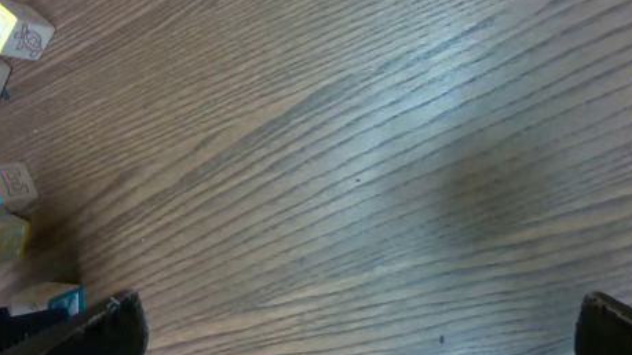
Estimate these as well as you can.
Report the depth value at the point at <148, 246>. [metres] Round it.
0.33 m
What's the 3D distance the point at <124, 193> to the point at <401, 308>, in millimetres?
210 mm
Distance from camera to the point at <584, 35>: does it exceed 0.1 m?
yes
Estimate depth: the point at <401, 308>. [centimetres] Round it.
28 cm
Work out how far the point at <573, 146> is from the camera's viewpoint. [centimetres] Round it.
24 cm
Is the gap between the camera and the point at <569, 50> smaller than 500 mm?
yes
